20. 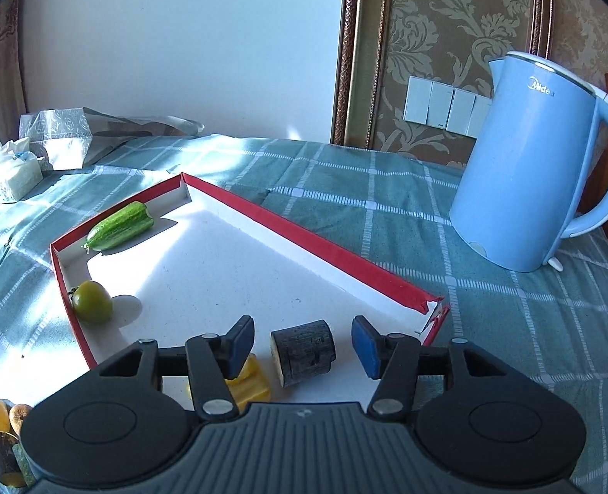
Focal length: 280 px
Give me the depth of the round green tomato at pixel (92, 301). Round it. 18 cm.
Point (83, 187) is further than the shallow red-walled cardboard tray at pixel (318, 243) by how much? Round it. 13 cm.
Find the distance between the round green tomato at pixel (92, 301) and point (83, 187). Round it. 31 cm.
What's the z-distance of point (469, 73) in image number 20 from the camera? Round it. 40 cm.
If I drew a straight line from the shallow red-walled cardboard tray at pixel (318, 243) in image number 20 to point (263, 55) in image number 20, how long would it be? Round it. 47 cm.
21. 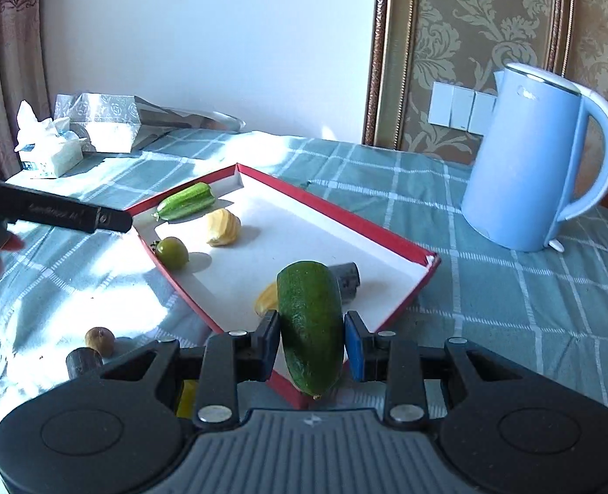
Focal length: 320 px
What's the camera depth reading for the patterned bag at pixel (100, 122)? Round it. 56 cm.
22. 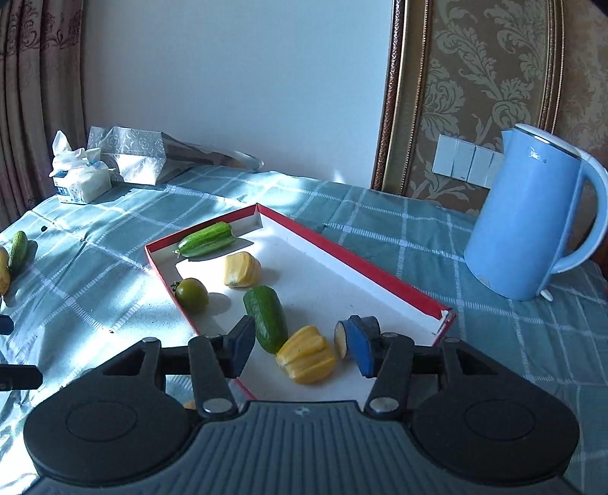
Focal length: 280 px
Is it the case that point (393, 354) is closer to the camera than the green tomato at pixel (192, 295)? Yes.
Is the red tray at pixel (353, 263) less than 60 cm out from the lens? Yes.
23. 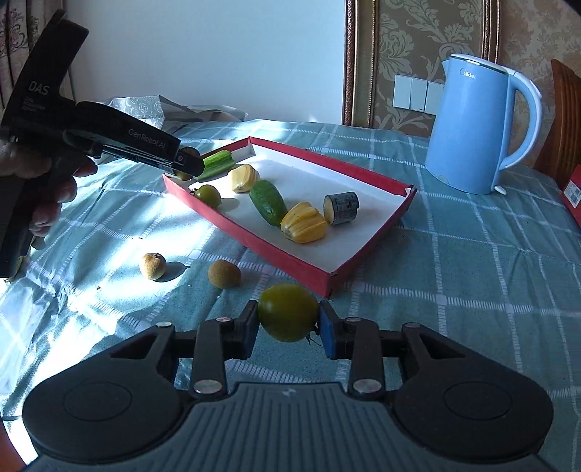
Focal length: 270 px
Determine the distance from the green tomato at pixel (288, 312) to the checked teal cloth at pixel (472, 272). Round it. 25 cm.
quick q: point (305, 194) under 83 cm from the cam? Yes.
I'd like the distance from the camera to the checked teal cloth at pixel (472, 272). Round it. 26 cm.
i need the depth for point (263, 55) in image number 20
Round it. 49 cm.
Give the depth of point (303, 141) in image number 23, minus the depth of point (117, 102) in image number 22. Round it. -28 cm.
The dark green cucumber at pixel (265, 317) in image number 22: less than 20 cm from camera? No.
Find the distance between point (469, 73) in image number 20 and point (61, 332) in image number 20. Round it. 69 cm.
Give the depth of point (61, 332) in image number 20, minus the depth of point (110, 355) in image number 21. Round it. -6 cm.
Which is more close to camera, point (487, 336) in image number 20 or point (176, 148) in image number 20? Point (487, 336) in image number 20.
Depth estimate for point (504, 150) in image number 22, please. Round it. 32 cm.
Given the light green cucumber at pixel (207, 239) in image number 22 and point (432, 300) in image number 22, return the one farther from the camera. The light green cucumber at pixel (207, 239) in image number 22.
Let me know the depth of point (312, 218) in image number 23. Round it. 30 cm.
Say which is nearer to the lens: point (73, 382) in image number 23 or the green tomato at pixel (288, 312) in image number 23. Point (73, 382) in image number 23.
